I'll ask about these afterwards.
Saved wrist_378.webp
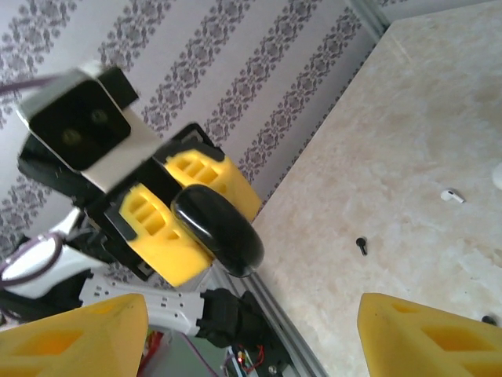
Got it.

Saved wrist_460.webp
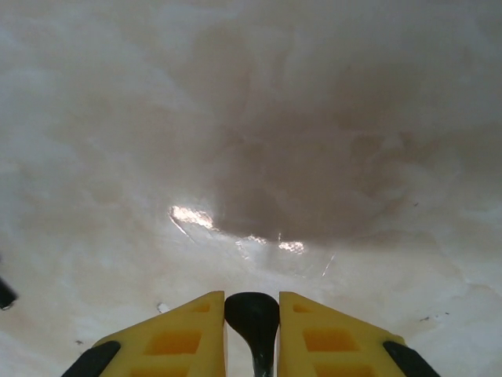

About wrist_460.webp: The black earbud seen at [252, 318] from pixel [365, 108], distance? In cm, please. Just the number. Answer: 6.9
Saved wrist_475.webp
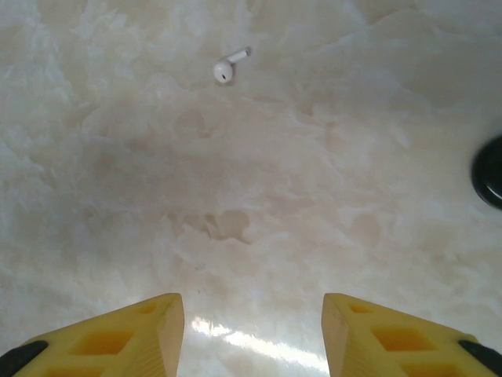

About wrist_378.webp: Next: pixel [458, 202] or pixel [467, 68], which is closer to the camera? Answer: pixel [458, 202]
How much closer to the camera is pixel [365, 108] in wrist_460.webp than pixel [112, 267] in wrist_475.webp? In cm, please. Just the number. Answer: 20.2
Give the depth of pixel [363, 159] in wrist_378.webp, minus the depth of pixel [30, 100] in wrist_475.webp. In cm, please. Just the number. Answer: 29.8
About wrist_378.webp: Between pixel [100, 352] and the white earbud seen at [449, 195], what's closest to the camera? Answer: pixel [100, 352]
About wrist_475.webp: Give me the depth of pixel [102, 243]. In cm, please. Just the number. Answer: 29.6
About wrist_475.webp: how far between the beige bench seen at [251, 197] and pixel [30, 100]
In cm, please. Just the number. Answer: 27.1
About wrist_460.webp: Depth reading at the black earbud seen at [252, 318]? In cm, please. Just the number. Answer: 8.9
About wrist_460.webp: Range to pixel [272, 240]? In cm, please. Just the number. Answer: 11.1
